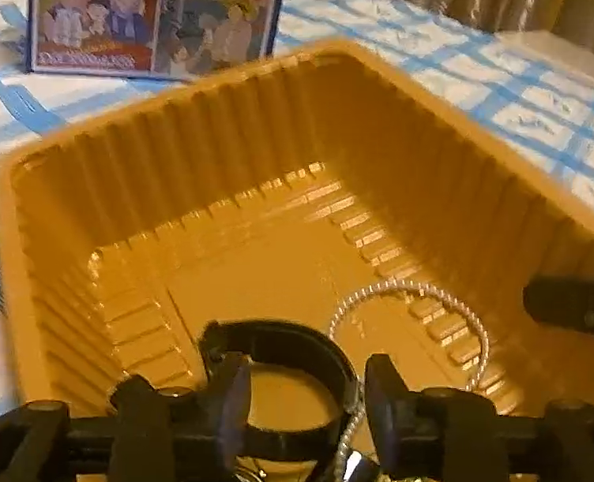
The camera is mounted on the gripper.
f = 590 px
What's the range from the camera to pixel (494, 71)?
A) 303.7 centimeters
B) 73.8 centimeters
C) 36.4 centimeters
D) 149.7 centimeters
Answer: B
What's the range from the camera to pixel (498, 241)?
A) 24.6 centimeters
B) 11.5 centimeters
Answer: A
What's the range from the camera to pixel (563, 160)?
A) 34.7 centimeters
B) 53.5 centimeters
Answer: B
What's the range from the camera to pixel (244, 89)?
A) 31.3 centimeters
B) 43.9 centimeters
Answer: A
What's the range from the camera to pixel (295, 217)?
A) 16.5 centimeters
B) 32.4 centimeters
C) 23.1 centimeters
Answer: B
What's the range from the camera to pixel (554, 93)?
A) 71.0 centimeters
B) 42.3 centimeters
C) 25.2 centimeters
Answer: A
